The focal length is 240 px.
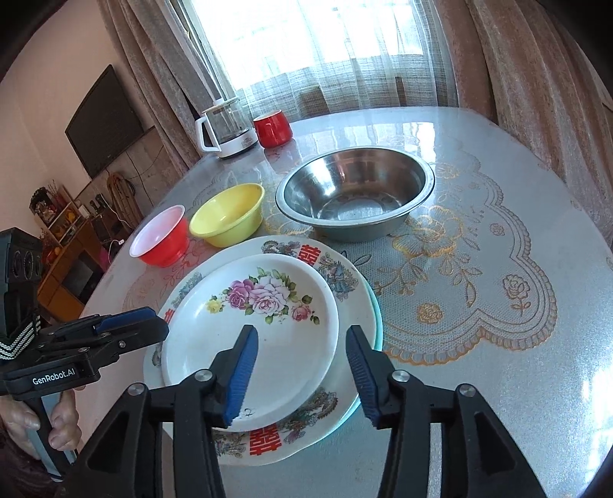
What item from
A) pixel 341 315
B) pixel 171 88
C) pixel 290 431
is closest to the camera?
pixel 290 431

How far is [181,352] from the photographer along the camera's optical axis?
18.1 centimetres

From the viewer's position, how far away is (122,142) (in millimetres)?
1120

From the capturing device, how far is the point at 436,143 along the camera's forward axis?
0.358 metres

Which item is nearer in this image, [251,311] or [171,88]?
[251,311]

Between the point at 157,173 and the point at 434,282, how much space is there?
5.787 ft

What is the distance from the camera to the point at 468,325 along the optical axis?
5.95 inches

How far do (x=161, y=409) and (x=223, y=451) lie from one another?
8.0cm

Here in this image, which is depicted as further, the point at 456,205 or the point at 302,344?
the point at 456,205

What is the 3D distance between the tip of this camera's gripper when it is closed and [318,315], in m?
0.048

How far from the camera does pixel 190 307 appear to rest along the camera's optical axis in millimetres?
208

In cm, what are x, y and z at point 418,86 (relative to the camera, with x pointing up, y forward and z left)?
(75.1, 67.0, -48.7)

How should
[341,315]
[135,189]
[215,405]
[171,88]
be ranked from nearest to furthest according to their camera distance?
[215,405] < [341,315] < [171,88] < [135,189]

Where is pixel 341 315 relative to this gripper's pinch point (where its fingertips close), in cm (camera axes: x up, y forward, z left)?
(0.3, 2.8, -2.6)

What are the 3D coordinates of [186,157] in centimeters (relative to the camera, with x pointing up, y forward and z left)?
(62.9, 112.9, 65.5)

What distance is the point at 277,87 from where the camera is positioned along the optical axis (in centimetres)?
82.3

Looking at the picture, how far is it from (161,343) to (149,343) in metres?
0.056

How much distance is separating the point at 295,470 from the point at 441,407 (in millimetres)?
124

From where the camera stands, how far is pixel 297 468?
121 millimetres

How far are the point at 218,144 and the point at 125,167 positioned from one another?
141.3 centimetres

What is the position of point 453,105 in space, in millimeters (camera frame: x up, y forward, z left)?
(665, 644, -624)

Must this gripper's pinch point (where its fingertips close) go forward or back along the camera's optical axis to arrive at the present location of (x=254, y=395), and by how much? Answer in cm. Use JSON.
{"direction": "forward", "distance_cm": 2.1}

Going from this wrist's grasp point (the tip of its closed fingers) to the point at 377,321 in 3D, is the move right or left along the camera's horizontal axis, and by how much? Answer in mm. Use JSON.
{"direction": "right", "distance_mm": 48}

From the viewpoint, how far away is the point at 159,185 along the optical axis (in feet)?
4.682

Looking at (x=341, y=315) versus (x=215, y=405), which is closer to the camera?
(x=215, y=405)

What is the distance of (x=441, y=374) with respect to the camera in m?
0.137

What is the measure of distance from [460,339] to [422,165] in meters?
0.185
